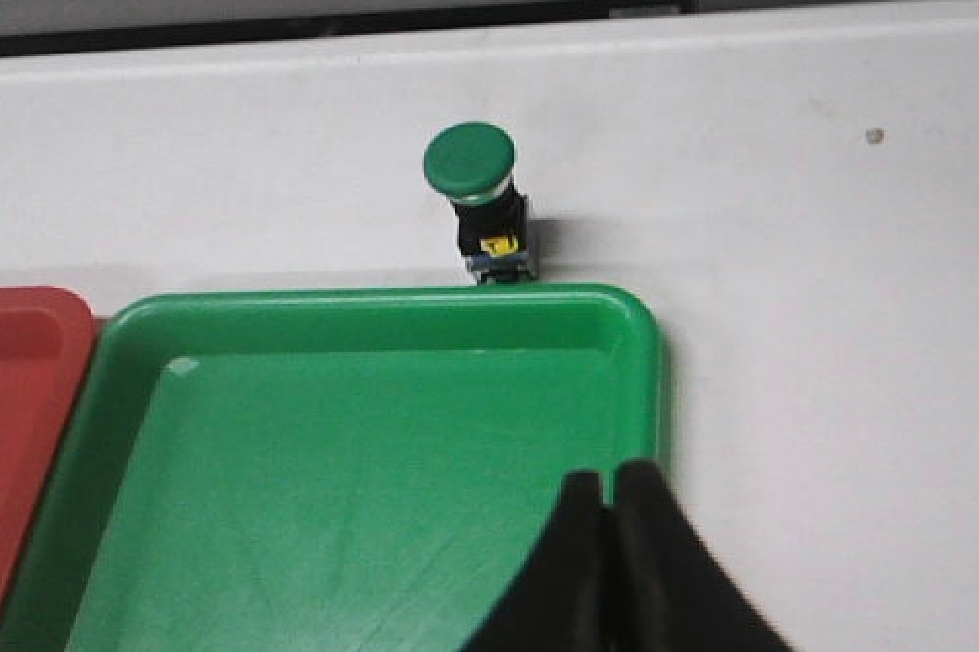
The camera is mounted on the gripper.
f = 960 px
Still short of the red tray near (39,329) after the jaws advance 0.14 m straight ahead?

Yes.

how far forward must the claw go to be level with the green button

0.284 m.

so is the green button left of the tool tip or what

Yes.

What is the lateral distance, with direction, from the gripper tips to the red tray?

0.262 m left.

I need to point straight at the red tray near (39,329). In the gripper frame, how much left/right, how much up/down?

0.262 m left, then 0.106 m down.

